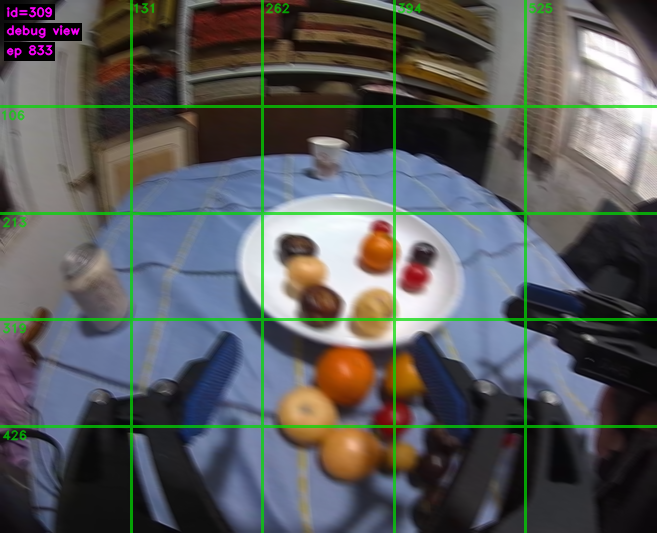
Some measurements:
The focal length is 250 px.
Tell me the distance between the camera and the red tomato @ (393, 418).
15.8 cm
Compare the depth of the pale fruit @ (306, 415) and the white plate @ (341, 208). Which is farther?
The white plate
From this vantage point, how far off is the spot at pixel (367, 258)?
28.6 cm
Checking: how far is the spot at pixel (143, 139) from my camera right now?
93.5 cm
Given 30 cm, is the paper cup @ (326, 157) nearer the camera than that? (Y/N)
N
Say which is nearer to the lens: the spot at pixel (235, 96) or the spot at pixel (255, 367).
The spot at pixel (255, 367)
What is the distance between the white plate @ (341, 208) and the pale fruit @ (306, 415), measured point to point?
29.5 cm
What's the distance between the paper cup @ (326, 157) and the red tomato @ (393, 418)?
47.0 cm
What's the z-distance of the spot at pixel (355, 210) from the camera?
37.2 cm
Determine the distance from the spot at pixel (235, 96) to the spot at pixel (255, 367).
136.1 cm
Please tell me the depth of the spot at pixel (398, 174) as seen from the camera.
57.3 cm
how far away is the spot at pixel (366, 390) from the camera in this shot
17.4 cm
